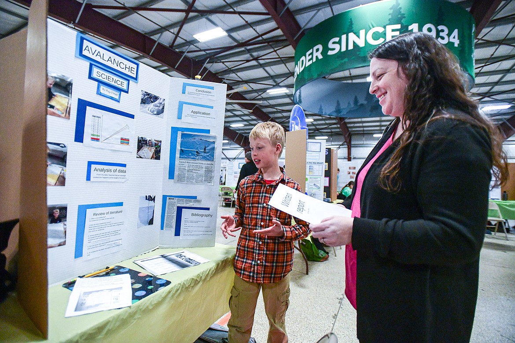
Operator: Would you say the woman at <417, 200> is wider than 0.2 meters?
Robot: yes
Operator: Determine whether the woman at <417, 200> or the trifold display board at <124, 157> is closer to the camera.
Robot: woman
